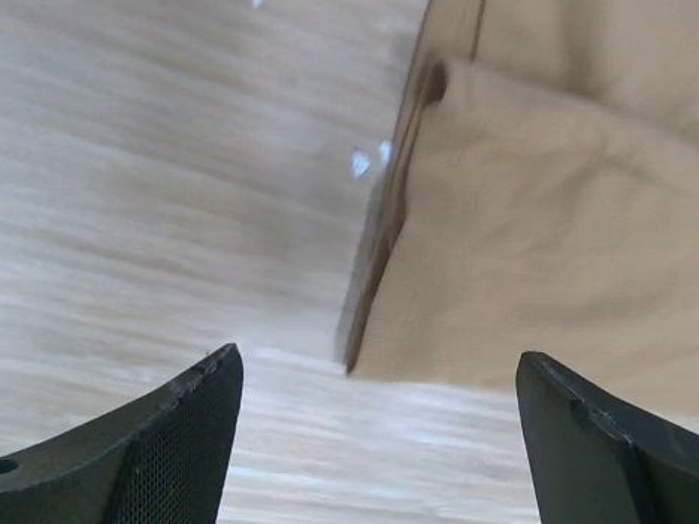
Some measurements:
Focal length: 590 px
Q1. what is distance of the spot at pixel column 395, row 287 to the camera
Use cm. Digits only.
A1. 21.7

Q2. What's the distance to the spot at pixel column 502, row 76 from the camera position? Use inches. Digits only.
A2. 8.1

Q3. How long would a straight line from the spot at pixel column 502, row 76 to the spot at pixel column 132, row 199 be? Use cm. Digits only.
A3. 13.1

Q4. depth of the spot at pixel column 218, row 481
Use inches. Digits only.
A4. 5.0

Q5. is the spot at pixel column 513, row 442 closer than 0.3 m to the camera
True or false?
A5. true

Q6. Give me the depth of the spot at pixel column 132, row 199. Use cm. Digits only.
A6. 19.3

